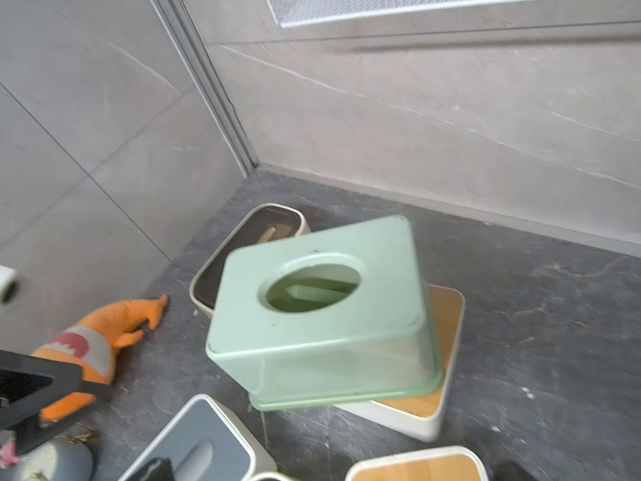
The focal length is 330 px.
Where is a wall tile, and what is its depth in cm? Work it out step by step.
Location: (174, 174)
Endpoints: (131, 217), (221, 134)
Span in the image = √((221 − 131)² + (217 − 134)²) = 122 px
Actual span ≈ 25.1 cm
Depth = focal length × actual span / span in the image = 330 × 25.1 / 122 = 67.9 cm
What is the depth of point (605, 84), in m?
0.33
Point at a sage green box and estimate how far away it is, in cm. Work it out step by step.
Location: (323, 333)
Endpoints: (205, 346), (428, 301)
Span in the image = √((428 − 205)² + (346 − 301)²) = 227 px
Actual span ≈ 17.4 cm
Depth = focal length × actual span / span in the image = 330 × 17.4 / 227 = 25.3 cm
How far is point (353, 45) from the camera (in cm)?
45.4
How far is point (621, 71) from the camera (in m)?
0.32
